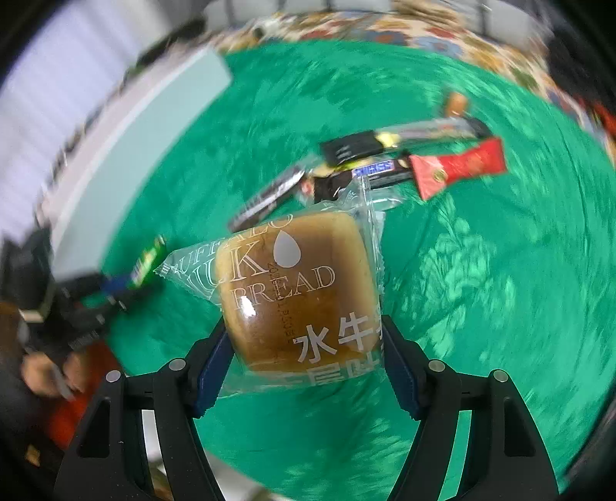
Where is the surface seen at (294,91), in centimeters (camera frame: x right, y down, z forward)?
(-1.7, -24.7, 29.6)

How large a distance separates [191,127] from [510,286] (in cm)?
47.9

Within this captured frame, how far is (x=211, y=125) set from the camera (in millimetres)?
316

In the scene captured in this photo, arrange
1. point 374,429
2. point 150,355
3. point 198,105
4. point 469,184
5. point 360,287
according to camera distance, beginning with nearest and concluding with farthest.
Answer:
point 360,287, point 374,429, point 469,184, point 150,355, point 198,105

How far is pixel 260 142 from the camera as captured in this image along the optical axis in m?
0.269

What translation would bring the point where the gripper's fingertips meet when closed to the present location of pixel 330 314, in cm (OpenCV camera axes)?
(0.9, -1.4, -4.0)

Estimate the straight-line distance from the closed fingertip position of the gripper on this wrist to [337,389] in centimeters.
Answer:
7.5

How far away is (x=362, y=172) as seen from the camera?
0.636 feet

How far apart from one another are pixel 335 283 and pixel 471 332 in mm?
138

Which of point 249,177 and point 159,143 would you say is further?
point 159,143

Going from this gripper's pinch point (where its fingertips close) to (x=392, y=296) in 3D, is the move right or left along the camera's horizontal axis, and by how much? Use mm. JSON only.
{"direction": "right", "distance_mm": 65}

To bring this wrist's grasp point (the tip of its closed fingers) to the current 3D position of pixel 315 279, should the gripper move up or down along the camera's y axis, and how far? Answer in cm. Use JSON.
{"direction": "up", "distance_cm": 2.8}

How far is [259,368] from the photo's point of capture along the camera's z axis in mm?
94

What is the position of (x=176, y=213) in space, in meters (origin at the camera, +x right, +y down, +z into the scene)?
(-0.162, -0.054, 0.266)

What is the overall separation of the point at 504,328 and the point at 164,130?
53.1 centimetres

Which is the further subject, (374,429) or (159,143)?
(159,143)

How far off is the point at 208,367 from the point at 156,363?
0.662 ft

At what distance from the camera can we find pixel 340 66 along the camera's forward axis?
0.302m

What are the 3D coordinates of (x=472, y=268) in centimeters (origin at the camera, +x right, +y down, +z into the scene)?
(13.7, 0.9, 16.2)

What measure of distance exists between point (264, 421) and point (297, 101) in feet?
1.225

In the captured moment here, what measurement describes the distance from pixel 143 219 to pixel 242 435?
0.301 meters

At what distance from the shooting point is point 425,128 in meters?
0.192

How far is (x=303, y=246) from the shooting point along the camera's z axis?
9.2cm

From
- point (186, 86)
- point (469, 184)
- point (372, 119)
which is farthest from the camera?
point (186, 86)

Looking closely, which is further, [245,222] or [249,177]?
[249,177]

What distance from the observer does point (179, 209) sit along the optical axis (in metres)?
0.267

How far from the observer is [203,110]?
35.9cm
